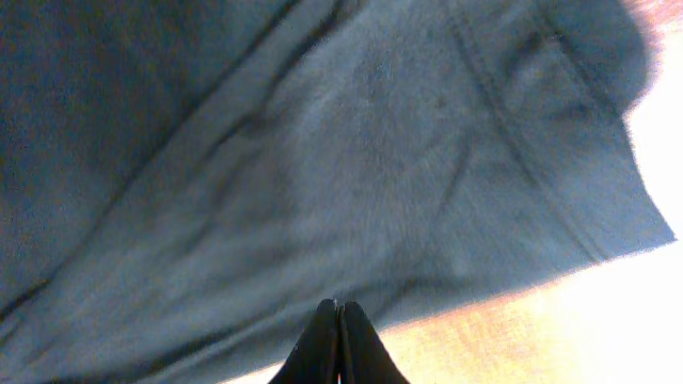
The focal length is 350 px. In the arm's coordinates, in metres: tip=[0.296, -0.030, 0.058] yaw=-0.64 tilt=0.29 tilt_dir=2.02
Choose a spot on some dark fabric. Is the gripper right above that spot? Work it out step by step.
Dark fabric: at (275, 155)
Where the gripper would land: (376, 225)
Offset right in the image ≈ -0.048 m
Offset up in the image ≈ 0.029 m
Image right, in the arm's axes = (cos(yaw), sin(yaw)) = (cos(-0.64), sin(-0.64)) = (0.802, -0.597)
Image up, in the arm's axes = (-sin(yaw), cos(yaw)) = (0.597, 0.802)
Move = offset right × image right + offset up × image up = -0.048 × (0.802, -0.597) + 0.029 × (0.597, 0.802) = (-0.021, 0.052) m
Goal = tip + move = (0.296, -0.030) + (-0.021, 0.052) = (0.275, 0.022) m
Distance to move = √((-0.021)² + 0.052²) = 0.056 m
Lined up (within 0.02 m)? 0.056 ≥ 0.02, so no
